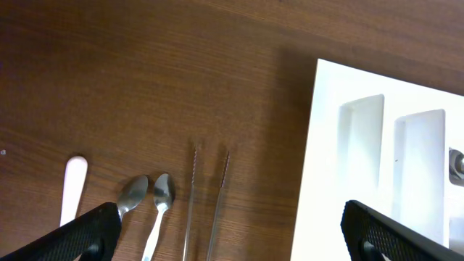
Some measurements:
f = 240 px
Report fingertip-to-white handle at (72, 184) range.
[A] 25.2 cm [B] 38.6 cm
[A]
